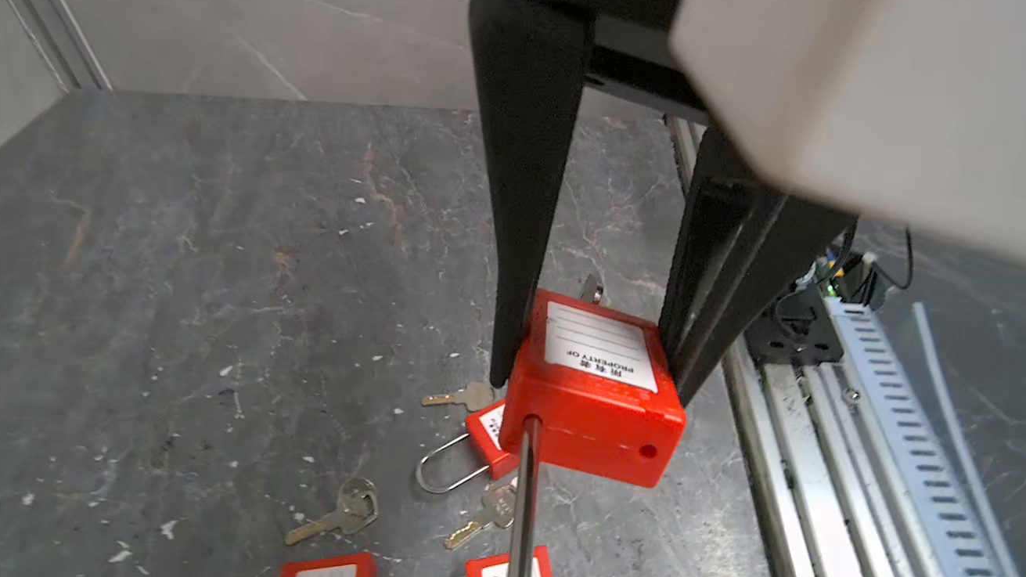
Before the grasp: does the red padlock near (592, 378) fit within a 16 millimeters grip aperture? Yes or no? no
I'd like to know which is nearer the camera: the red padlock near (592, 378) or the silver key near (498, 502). The red padlock is closer.
